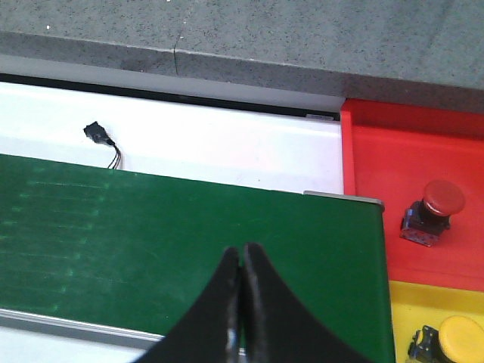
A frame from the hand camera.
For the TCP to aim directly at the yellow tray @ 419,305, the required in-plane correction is 17.4 cm right and 18.0 cm down.
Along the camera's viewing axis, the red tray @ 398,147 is 49.0 cm out.
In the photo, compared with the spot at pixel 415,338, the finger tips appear higher.
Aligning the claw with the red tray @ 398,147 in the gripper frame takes 20.8 cm right and 6.8 cm down.
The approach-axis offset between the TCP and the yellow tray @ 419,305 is 19.7 cm.
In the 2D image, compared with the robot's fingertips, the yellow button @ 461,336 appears lower.
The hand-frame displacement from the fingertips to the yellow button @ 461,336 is 16.7 cm right, 14.5 cm down and 12.2 cm forward.
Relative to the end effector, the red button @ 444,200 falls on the right.
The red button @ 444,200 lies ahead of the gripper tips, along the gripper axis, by 22.3 cm.
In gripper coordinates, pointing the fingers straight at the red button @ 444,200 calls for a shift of 19.3 cm right and 7.8 cm down.
